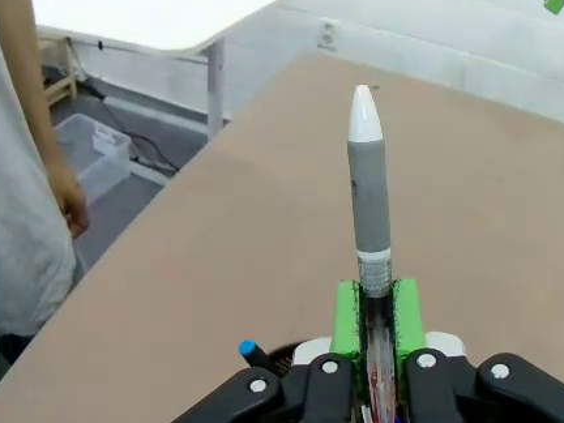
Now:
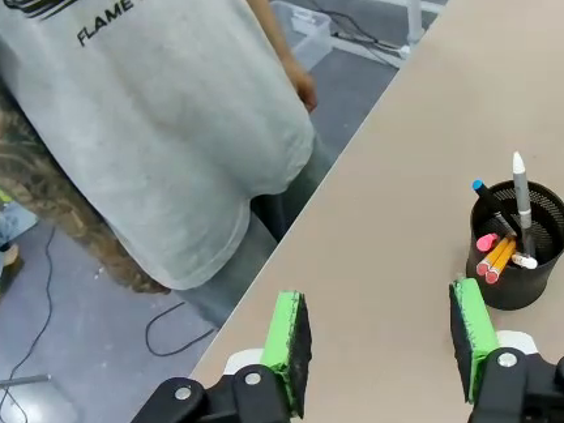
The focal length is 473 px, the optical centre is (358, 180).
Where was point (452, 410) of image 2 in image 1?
out of view
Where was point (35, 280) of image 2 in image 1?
out of view
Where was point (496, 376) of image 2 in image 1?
on the gripper
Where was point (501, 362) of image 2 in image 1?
on the gripper
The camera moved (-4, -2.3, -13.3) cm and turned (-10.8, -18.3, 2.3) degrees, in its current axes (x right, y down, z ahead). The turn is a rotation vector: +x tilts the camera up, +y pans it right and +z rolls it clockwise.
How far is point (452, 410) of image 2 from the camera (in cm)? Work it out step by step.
In image 1: out of view, so can't triangulate
Estimated depth ≈ 38.2 cm
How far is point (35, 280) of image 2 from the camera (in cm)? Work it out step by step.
In image 1: out of view, so can't triangulate
Estimated depth ≈ 155.7 cm
